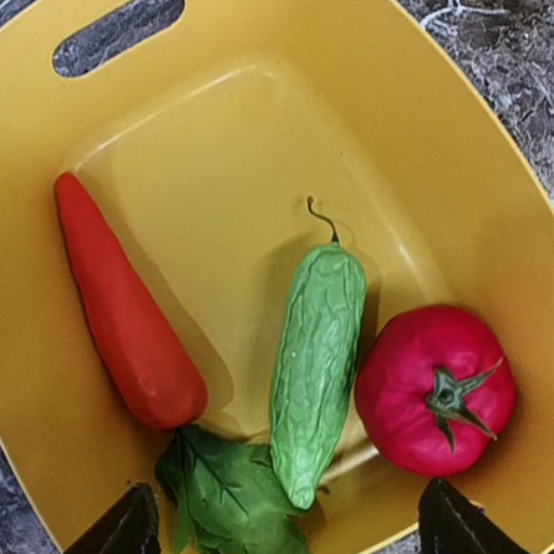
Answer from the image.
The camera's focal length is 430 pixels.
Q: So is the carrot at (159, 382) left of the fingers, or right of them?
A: left
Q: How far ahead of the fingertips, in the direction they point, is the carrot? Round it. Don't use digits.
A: ten centimetres
